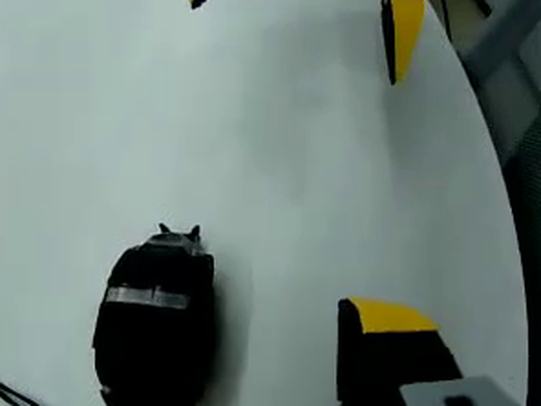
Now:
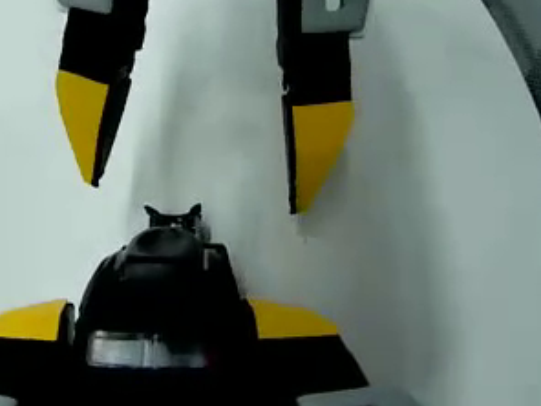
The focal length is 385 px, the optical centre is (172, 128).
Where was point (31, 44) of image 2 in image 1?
[89, 92]
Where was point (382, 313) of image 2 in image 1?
[335, 321]
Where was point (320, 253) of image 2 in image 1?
[291, 270]
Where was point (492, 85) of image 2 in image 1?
[461, 153]
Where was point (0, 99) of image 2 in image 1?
[62, 133]
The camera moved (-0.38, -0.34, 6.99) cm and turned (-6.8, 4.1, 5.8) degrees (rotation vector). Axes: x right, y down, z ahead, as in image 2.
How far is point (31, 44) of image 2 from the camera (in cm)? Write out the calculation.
Match in image 1: (89, 92)
Lens distortion: too large to triangulate
Estimated depth ≈ 25.0 cm
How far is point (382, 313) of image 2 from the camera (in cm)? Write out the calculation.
Match in image 1: (335, 321)
Lens distortion: too large to triangulate
Estimated depth ≈ 14.1 cm
